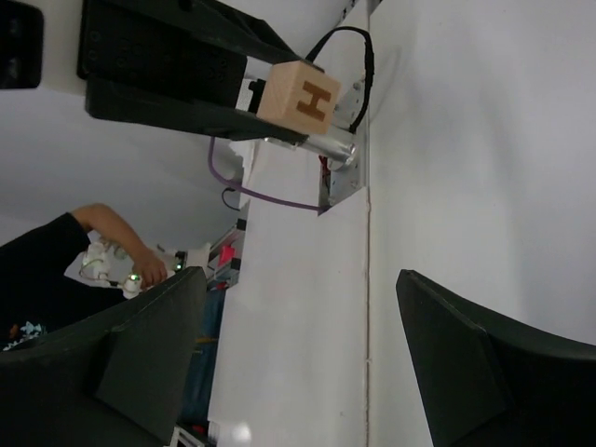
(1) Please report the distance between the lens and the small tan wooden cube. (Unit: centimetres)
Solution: 18.6
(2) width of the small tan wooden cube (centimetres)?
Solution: 4.1
